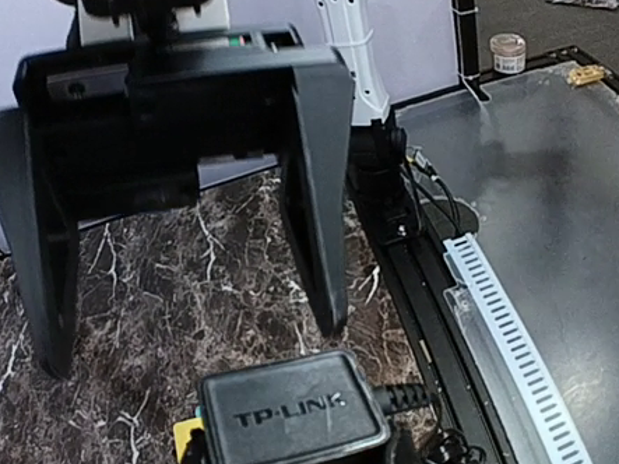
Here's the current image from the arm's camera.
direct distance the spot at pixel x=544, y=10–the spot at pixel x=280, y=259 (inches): 114.3
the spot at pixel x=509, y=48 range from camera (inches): 31.7
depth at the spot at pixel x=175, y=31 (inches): 5.9
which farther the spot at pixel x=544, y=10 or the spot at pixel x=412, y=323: spot at pixel x=544, y=10
